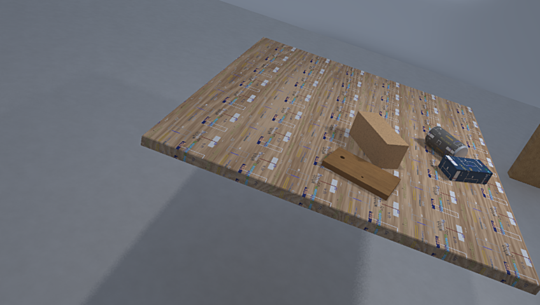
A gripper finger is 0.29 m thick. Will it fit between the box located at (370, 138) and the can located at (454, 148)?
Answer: Nope
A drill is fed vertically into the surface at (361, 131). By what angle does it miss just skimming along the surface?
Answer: ~0°
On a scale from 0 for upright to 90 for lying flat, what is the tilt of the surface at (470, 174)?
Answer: ~1°
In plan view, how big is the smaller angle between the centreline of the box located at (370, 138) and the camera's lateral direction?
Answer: ~74°
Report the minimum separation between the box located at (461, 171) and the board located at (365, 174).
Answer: ~0.19 m
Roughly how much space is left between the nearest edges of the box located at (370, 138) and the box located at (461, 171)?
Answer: ~0.16 m
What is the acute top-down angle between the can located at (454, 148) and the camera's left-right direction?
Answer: ~64°
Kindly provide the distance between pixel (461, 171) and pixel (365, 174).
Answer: ~0.32 m
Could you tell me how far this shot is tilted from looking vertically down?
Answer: ~59°
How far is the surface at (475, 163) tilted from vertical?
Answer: ~90°
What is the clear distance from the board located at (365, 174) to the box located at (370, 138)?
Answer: ~0.02 m
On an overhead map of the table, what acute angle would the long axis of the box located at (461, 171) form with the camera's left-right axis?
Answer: ~11°
